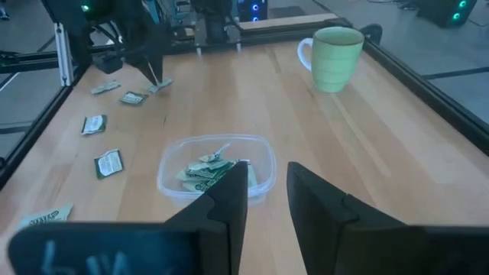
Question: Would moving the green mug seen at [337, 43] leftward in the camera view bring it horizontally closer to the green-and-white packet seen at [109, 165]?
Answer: yes

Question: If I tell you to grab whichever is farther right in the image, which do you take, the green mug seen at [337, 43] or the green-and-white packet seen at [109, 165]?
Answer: the green mug

